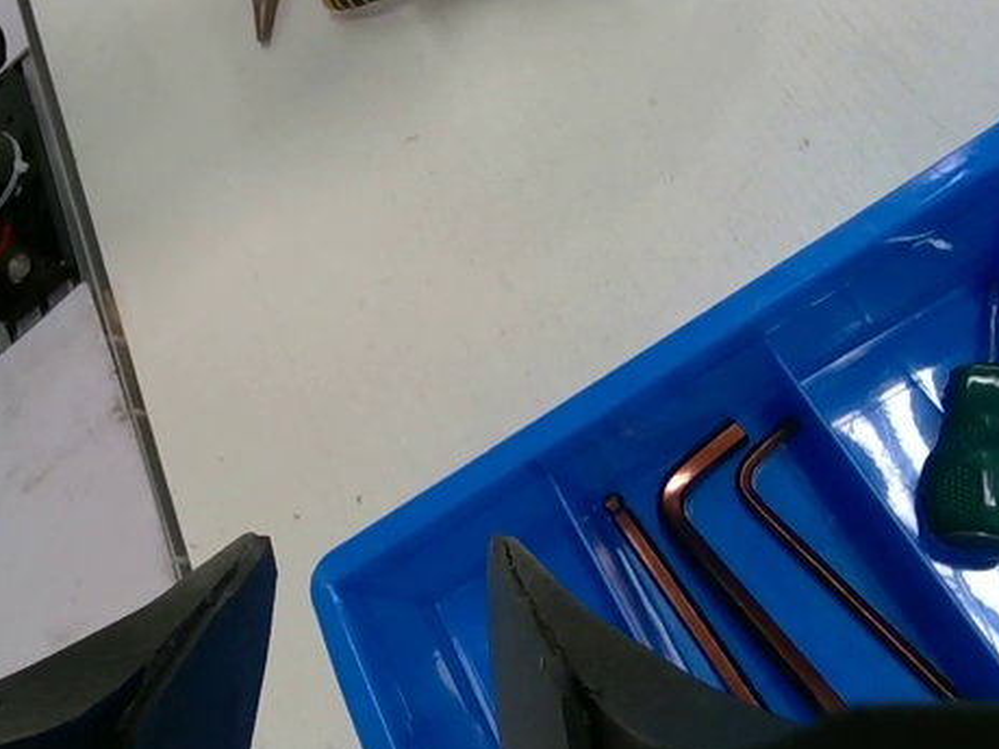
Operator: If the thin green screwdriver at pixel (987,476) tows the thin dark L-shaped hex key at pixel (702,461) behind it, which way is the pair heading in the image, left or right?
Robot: right
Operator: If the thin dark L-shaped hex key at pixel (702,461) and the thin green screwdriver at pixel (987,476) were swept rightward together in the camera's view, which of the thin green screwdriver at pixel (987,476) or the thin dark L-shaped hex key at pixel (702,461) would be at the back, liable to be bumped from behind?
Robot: the thin dark L-shaped hex key
